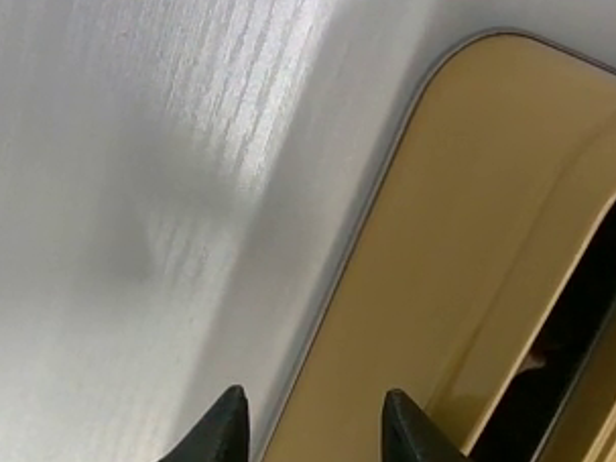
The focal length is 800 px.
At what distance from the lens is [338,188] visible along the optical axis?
169 millimetres

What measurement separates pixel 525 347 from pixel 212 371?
0.081 meters

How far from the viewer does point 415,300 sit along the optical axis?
0.489ft

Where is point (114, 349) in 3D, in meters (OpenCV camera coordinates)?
(-0.040, 0.025, 0.166)

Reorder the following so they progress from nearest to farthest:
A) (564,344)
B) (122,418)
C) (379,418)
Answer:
1. (564,344)
2. (379,418)
3. (122,418)

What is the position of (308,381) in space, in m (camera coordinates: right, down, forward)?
(0.000, 0.034, 0.179)

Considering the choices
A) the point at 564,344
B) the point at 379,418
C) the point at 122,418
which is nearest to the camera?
the point at 564,344

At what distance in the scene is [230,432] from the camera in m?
0.120

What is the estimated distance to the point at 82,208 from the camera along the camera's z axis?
0.491 feet

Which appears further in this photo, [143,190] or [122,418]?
[122,418]

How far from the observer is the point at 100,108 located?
0.468ft

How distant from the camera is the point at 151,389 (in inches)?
6.84

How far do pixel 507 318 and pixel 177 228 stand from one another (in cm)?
6.8

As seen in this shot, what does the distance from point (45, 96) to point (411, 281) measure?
0.239 feet

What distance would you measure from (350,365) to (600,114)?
0.071m

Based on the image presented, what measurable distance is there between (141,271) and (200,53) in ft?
0.145

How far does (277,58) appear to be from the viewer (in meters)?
0.151

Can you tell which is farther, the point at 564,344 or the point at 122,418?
the point at 122,418

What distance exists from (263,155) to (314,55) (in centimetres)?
2.1

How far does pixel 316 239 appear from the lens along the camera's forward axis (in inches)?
6.80

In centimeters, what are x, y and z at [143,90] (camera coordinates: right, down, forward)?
(-2.9, -2.4, 14.5)

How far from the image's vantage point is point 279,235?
0.553ft
